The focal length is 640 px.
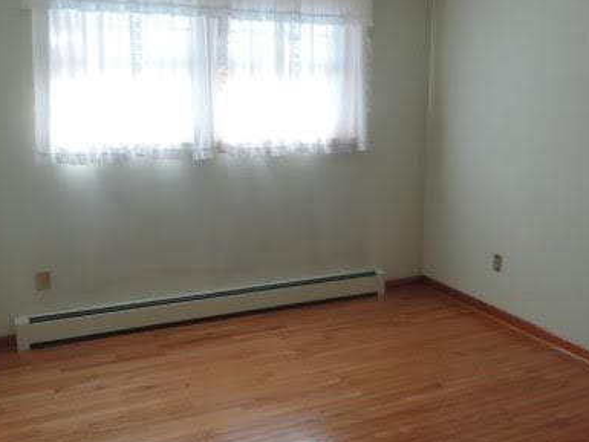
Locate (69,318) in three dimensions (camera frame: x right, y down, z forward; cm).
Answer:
(-126, 55, 369)

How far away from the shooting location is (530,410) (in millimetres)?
2897

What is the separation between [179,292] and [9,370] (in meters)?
1.05

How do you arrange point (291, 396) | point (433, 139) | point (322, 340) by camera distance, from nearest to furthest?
point (291, 396) → point (322, 340) → point (433, 139)

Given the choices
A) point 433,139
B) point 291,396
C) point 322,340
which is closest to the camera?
point 291,396

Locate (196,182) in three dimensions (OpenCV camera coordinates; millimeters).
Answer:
(-588, -232, 3923)

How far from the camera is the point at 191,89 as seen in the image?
374 cm

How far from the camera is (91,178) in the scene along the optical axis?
12.1 ft

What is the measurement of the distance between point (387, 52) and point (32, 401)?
297cm

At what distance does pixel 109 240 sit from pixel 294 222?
117 centimetres

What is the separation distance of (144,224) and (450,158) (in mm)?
2076

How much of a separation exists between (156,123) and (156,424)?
1685 mm

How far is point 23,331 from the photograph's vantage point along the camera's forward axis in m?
3.59

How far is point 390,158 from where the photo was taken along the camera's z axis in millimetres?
4484

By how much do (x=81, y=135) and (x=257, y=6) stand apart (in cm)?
126

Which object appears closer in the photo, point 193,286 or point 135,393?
point 135,393

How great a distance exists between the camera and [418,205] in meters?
4.67

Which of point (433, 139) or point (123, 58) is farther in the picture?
point (433, 139)

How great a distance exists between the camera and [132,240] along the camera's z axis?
3.84 meters

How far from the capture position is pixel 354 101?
165 inches

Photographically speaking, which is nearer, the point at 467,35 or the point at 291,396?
the point at 291,396

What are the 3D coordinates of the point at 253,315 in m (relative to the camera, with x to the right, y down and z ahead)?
(-0.26, 0.60, 4.13)

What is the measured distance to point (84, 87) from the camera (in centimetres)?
349
